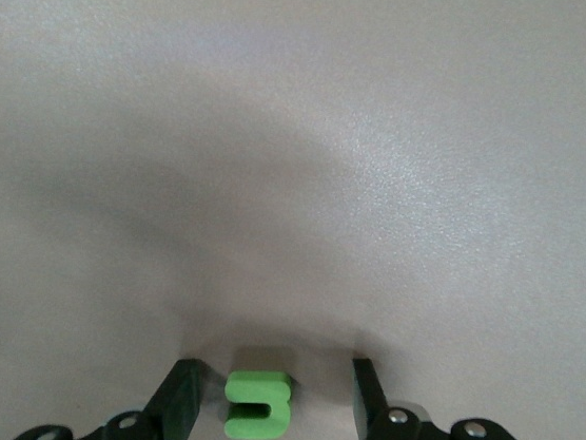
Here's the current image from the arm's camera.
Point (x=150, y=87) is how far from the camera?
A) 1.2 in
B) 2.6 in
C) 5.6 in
C
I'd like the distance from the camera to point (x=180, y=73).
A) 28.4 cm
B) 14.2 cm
B
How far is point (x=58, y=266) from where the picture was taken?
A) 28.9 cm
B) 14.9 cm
B
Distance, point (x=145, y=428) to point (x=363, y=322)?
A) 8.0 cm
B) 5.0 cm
A
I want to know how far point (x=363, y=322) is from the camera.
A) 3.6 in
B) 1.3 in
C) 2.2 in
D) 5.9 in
D
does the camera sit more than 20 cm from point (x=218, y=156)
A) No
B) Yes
A
